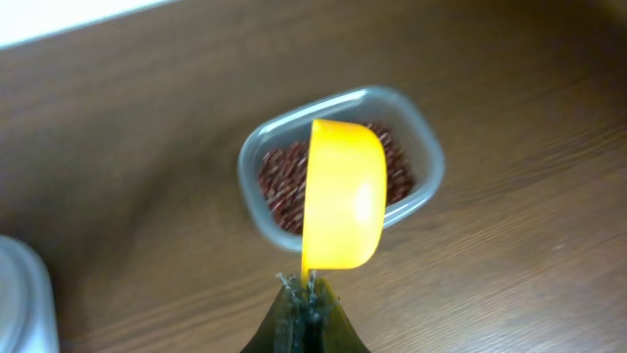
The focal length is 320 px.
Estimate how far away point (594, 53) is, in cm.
40.2
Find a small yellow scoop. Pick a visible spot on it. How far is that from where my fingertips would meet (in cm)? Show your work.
Where the fingertips would meet: at (310, 292), depth ≈ 9.5 cm
Small yellow scoop: at (345, 192), depth ≈ 9.5 cm
Ahead = object depth − fingertip depth = 9.5 − 9.5 = 0.0 cm
Right of the fingertips ≈ 1.0 cm
Down from the fingertips ≈ -3.0 cm
Straight-line distance = √(ahead² + right² + down²) = √(0.0² + 1.0² + (-3.0)²) = 3.2 cm
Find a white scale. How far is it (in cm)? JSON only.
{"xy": [29, 336], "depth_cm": 25.8}
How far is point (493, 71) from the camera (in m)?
0.392
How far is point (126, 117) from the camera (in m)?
0.371
